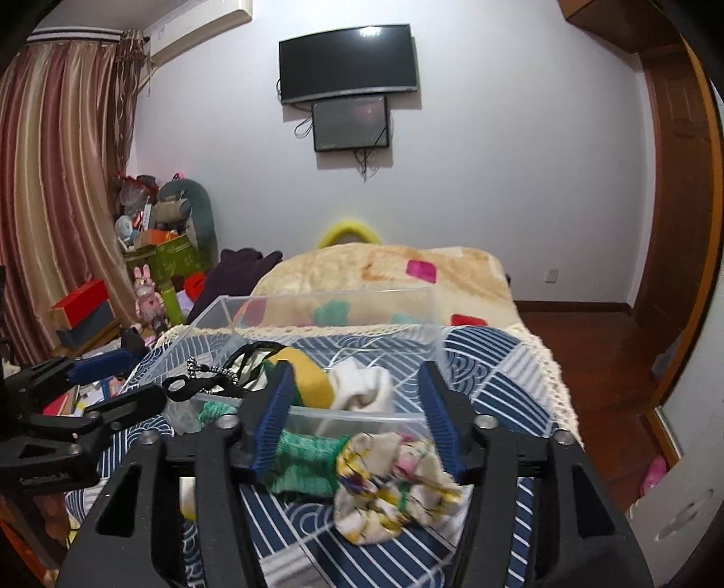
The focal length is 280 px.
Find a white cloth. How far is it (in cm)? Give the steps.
Location: (360, 388)
Endpoints: (331, 384), (392, 384)
Apparent span = 392 − 331 = 61 px
Physical span ≈ 4.4 cm
Depth = focal length × physical span / apparent span = 280 × 4.4 / 61 = 20.2 cm
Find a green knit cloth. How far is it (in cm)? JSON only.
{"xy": [305, 468], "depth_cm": 15.8}
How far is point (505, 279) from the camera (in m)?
0.745
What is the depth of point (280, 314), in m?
0.325
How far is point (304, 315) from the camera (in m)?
0.321
